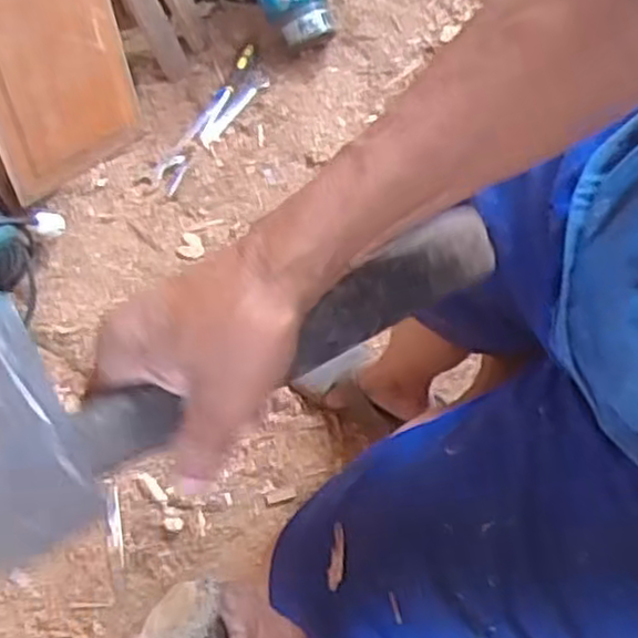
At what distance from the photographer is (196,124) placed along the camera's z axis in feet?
4.590

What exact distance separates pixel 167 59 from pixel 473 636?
3.997 ft

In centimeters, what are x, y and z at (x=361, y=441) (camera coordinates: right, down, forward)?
(6.6, 19.1, 125.0)

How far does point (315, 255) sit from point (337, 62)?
1.223 metres

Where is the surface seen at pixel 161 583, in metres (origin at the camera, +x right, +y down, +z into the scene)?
(-0.233, 0.389, 1.176)

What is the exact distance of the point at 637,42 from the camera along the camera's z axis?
1.176 feet

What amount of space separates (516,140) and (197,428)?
0.199 metres

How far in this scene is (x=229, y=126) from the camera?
4.595 feet

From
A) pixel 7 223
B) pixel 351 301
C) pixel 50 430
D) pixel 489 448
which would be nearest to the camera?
pixel 50 430

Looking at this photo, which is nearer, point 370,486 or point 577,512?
point 577,512

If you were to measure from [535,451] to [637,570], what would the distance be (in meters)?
0.082

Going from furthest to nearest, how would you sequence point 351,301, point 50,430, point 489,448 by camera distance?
point 489,448
point 351,301
point 50,430

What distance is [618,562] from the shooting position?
0.438m

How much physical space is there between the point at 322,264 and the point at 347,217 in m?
0.024

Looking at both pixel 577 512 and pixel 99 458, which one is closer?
pixel 99 458

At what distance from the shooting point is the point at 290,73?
1462mm

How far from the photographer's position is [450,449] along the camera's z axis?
0.511 metres

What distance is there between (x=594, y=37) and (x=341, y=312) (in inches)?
7.11

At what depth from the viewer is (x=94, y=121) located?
1.322 m

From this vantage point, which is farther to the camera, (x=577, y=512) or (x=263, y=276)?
(x=577, y=512)

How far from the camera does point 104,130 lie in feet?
4.395

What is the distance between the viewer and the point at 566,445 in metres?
0.464

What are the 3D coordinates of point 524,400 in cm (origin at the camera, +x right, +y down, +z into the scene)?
(13.0, 5.2, 51.0)
